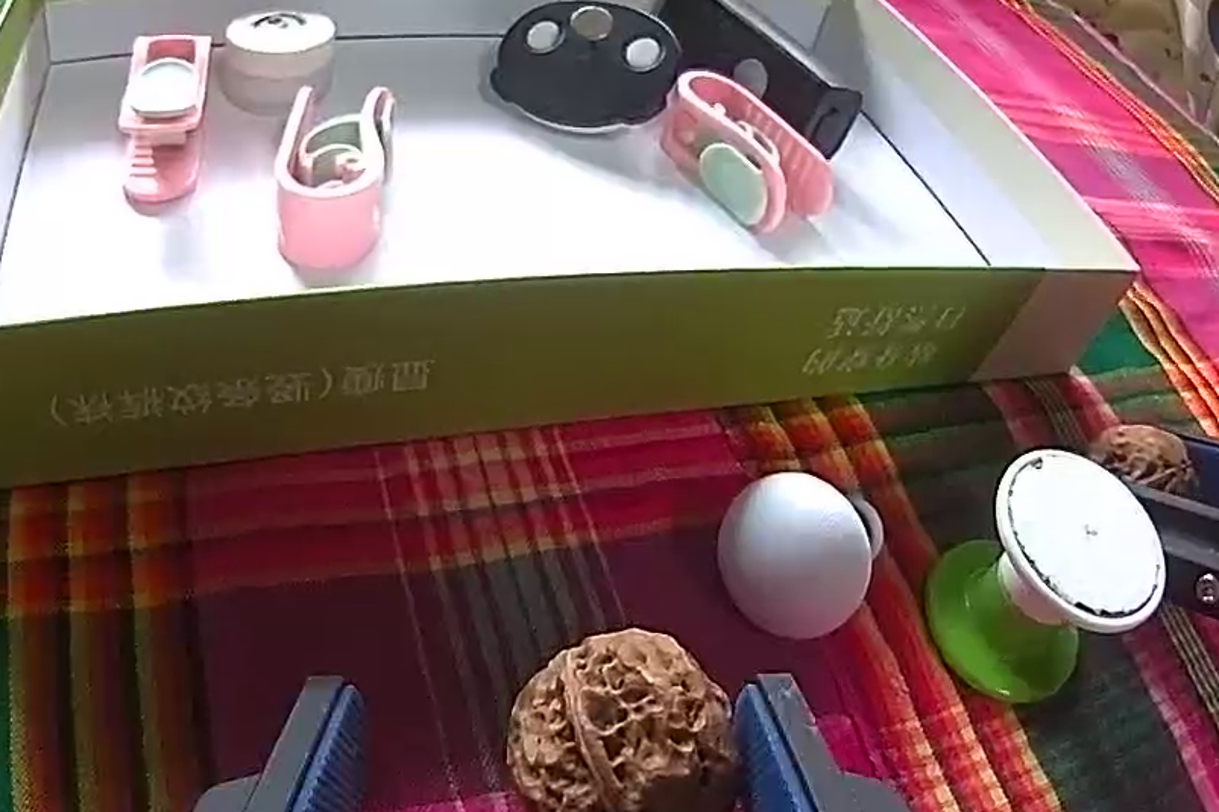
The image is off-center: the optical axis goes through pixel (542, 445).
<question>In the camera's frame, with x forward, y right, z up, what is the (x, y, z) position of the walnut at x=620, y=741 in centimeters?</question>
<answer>(10.9, 0.9, -3.4)</answer>
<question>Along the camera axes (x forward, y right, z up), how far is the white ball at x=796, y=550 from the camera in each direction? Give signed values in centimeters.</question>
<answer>(13.4, 3.7, -1.3)</answer>
